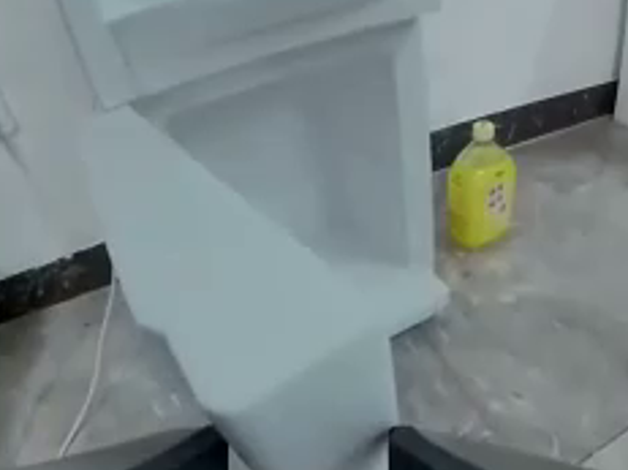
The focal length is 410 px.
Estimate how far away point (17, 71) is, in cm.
51.8
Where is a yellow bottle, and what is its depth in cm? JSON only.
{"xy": [479, 191], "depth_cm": 59.9}
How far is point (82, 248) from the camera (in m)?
0.693
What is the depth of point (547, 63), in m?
0.809
